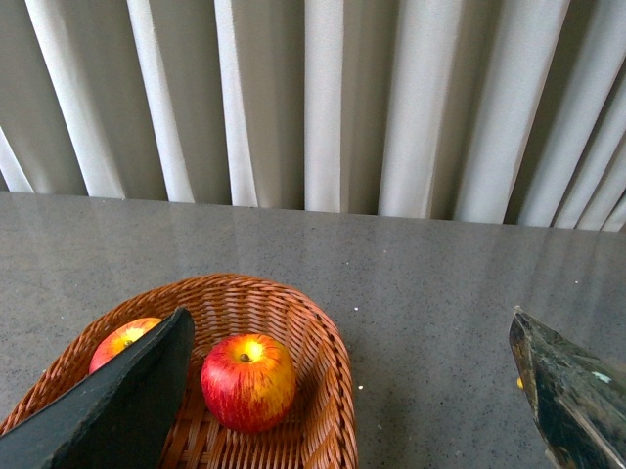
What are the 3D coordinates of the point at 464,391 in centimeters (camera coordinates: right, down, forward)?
(14.6, 14.6, 37.4)

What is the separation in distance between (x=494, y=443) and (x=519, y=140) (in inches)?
17.44

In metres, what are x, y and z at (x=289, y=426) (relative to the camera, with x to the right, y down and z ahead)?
(-0.020, 0.157, 0.326)

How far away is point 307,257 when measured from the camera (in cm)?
57.4

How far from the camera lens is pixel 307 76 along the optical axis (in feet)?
1.85

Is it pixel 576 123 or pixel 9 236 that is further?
pixel 9 236

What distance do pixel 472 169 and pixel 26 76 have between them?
0.75 m

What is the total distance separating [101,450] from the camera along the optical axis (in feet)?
0.21

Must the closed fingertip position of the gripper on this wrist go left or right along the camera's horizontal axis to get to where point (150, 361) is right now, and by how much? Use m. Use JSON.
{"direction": "left", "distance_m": 0.041}

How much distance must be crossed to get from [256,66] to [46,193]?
50.7cm

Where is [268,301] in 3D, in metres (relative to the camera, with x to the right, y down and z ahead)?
(-0.044, 0.062, 0.394)

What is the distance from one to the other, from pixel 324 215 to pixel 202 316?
339mm

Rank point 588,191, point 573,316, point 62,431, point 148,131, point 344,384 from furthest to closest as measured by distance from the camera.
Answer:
point 148,131, point 588,191, point 573,316, point 344,384, point 62,431

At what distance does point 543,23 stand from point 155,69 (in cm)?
53.2

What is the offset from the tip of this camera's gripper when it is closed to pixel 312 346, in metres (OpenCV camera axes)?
(-0.009, 0.075, 0.251)

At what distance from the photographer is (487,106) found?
585 millimetres

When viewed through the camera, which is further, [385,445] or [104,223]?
[104,223]

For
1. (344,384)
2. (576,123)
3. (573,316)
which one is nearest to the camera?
(344,384)

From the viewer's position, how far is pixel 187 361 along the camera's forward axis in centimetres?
9.7

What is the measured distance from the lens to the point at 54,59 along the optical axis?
0.58 meters

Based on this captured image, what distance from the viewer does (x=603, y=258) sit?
57.7 centimetres

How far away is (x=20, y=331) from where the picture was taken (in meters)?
0.44

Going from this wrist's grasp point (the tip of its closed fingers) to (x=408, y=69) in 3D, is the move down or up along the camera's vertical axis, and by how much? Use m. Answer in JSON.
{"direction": "up", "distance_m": 0.266}

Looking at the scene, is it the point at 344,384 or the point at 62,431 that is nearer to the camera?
the point at 62,431

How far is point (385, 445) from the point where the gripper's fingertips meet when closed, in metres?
0.28

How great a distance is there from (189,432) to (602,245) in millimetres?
644

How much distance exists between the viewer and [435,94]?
565 mm
